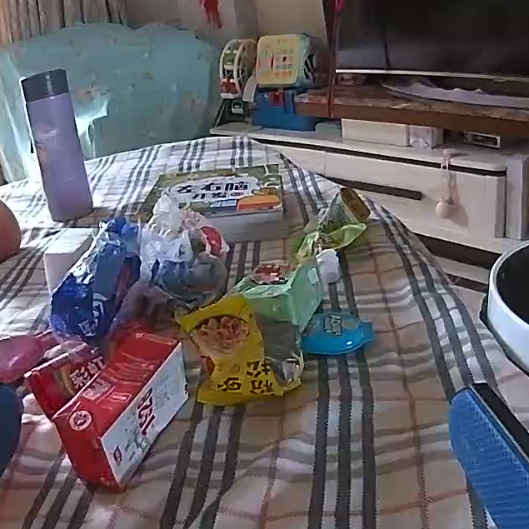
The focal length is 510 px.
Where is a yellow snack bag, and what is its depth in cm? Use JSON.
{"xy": [223, 331], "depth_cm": 27.8}
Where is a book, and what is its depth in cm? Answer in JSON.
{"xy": [237, 200], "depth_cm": 56.2}
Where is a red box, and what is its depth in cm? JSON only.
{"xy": [112, 421], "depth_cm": 22.8}
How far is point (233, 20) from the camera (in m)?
2.032
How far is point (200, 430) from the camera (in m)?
0.276
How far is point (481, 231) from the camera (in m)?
1.251
